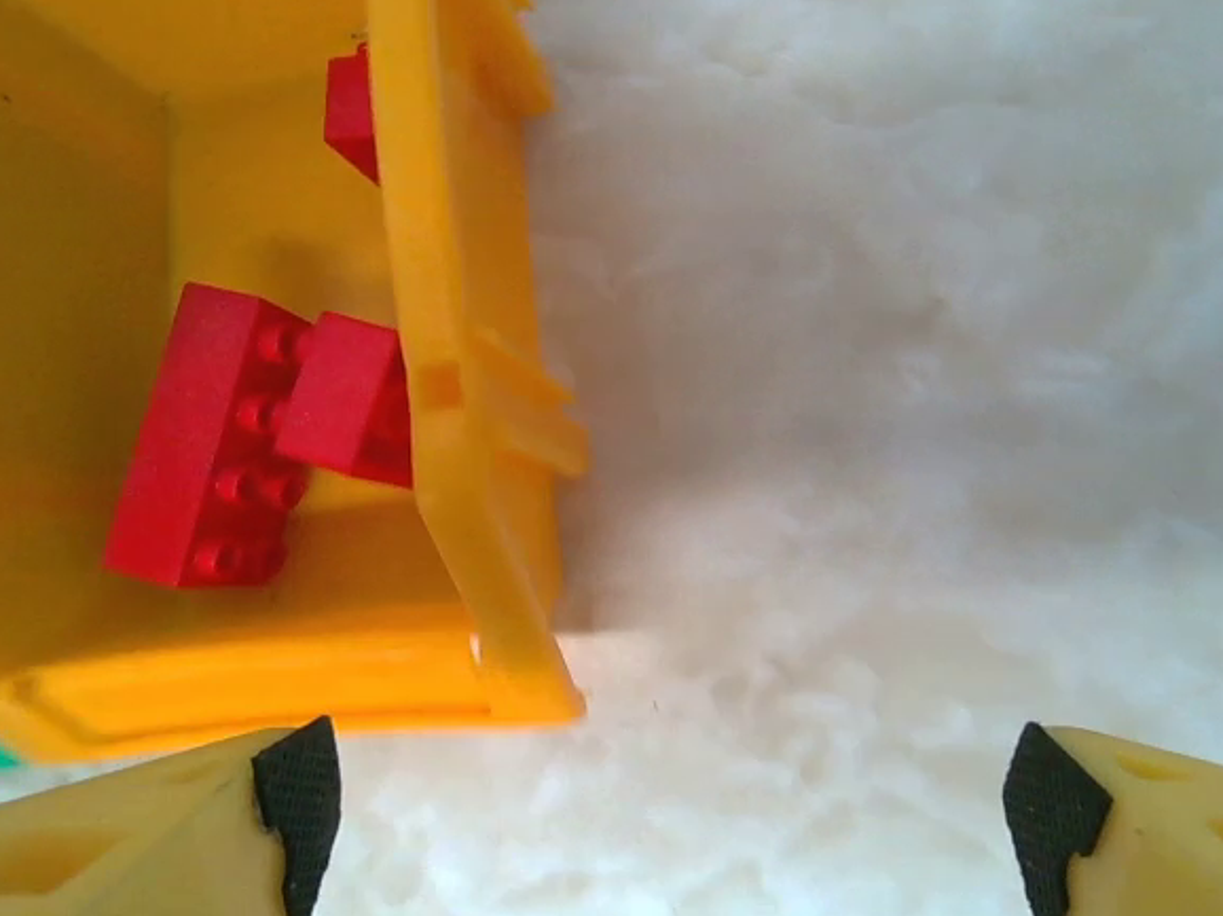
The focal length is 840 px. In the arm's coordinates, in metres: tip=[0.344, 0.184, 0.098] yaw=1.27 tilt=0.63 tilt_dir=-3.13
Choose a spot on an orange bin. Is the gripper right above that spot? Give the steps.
Orange bin: pixel (159, 155)
Spot straight below the gripper: (757, 674)
Offset right in the image: about -0.156 m
Offset up in the image: about 0.133 m
Image right, in the arm's axes = (cos(yaw), sin(yaw)) = (cos(1.27), sin(1.27)) = (0.296, 0.955)
Image up, in the arm's axes = (-sin(yaw), cos(yaw)) = (-0.955, 0.296)
Move = offset right * image right + offset up * image up = -0.156 * (0.296, 0.955) + 0.133 * (-0.955, 0.296) = (-0.173, -0.110) m
Target = tip + move = (0.344, 0.184) + (-0.173, -0.110) = (0.171, 0.074) m
Distance to move = sqrt((-0.173)^2 + (-0.110)^2) = 0.205 m
Lined up (within 0.02 m)? 0.205 >= 0.02, so no
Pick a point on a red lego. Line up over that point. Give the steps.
Red lego: pixel (206, 500)
Spot straight below the gripper: (757, 674)
Offset right in the image: about -0.111 m
Offset up in the image: about 0.037 m
Image right, in the arm's axes = (cos(yaw), sin(yaw)) = (cos(1.27), sin(1.27)) = (0.296, 0.955)
Image up, in the arm's axes = (-sin(yaw), cos(yaw)) = (-0.955, 0.296)
Move = offset right * image right + offset up * image up = -0.111 * (0.296, 0.955) + 0.037 * (-0.955, 0.296) = (-0.068, -0.095) m
Target = tip + move = (0.344, 0.184) + (-0.068, -0.095) = (0.276, 0.089) m
Distance to move = sqrt((-0.068)^2 + (-0.095)^2) = 0.117 m
Lined up before moving (within 0.02 m)? 0.117 >= 0.02, so no
